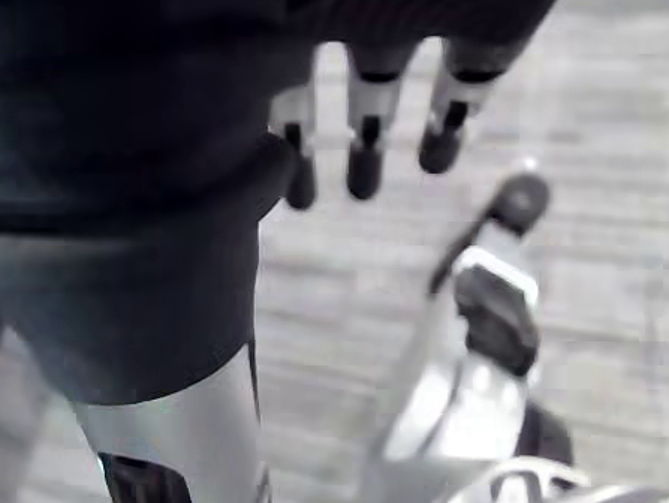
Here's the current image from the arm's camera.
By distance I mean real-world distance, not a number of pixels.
distance from the spot at pixel (x=291, y=478) to the spot at pixel (x=642, y=108) is roughly 27.4 inches
From the viewpoint of this photo, the spot at pixel (x=642, y=108) is 24.6 inches away.
In this photo, of the spot at pixel (x=639, y=56) and the spot at pixel (x=205, y=425), the more distant one is the spot at pixel (x=639, y=56).
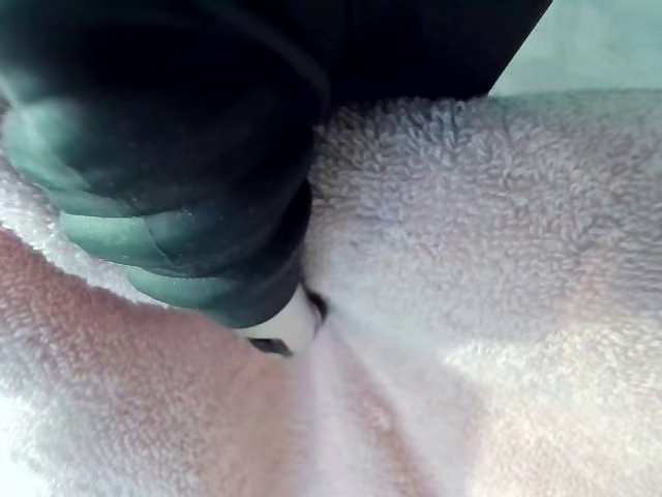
distance from the spot at pixel (x=256, y=95) to the spot at pixel (x=613, y=96) is roughly 3.9 inches
From the viewpoint of this photo, the spot at pixel (x=73, y=30) is 1.3 inches away.
In this photo, of the spot at pixel (x=130, y=159) and the spot at pixel (x=613, y=96), the more distant one is the spot at pixel (x=613, y=96).
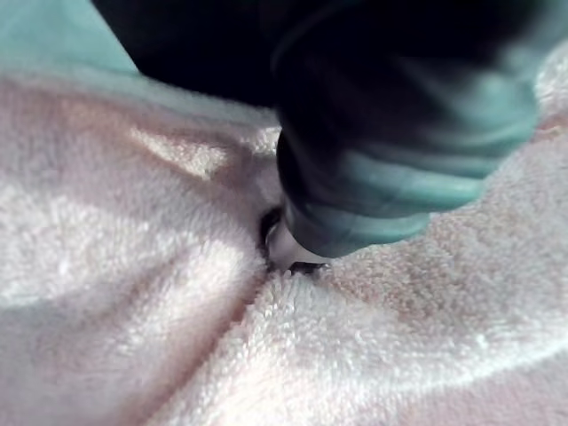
distance from the spot at pixel (x=351, y=161) to the spot at pixel (x=408, y=196) is roughly 0.7 inches
From the viewpoint of this photo, the spot at pixel (x=445, y=91) is 1.9 inches away.
In this photo, of the spot at pixel (x=432, y=109) and the spot at pixel (x=334, y=191), the more distant one is the spot at pixel (x=334, y=191).
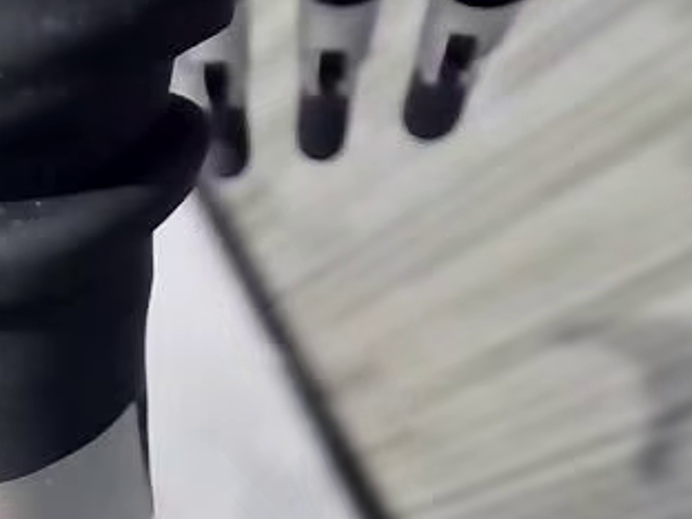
distance from the spot at pixel (x=291, y=265) to the spot at pixel (x=668, y=444) is roughly 16.2 inches
From the viewpoint of this photo, the spot at pixel (x=316, y=422) is 28.4 inches away.
In this photo, of the spot at pixel (x=524, y=180) and the spot at pixel (x=291, y=265), the more distant one is the spot at pixel (x=291, y=265).
